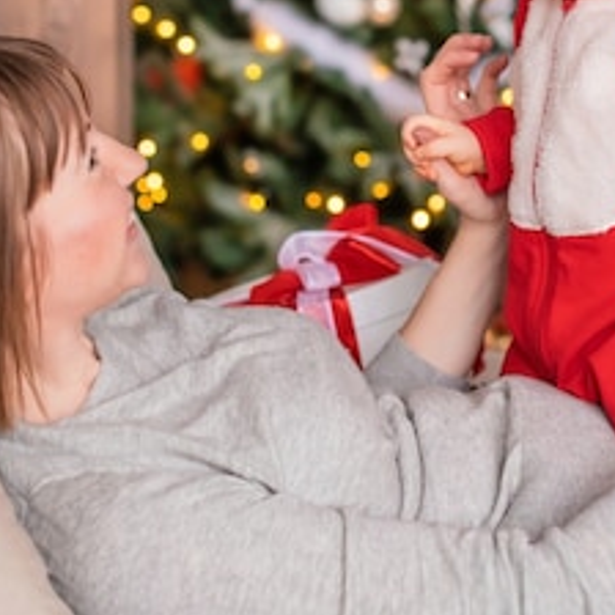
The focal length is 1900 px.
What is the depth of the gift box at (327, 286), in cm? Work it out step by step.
Endpoints: (218, 298), (437, 255)
Actual span ~ 24.6 cm
Apparent span = sqrt((437 - 218)**2 + (298 - 255)**2) = 223 px
Depth = focal length * actual span / apparent span = 1900 * 24.6 / 223 = 209.6 cm
